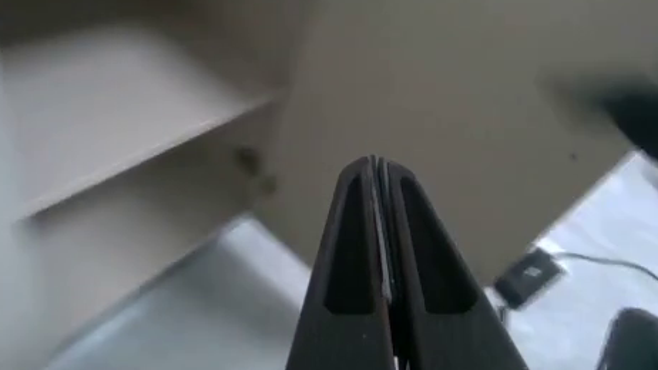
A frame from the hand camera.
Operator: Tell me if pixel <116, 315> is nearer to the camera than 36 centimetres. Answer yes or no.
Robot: No
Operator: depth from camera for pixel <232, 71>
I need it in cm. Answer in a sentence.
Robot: The depth is 68.6 centimetres.
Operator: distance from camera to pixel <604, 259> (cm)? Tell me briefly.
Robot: About 149.2 centimetres.
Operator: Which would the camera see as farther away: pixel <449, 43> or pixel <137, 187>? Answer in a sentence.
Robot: Pixel <137, 187> lies farther out.
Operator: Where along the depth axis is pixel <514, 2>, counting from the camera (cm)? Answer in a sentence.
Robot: I'd say 46.2 centimetres.
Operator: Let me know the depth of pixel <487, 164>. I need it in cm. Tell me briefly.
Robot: Roughly 55.0 centimetres from the viewpoint.
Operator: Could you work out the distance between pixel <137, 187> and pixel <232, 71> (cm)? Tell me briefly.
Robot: Just about 29.7 centimetres.
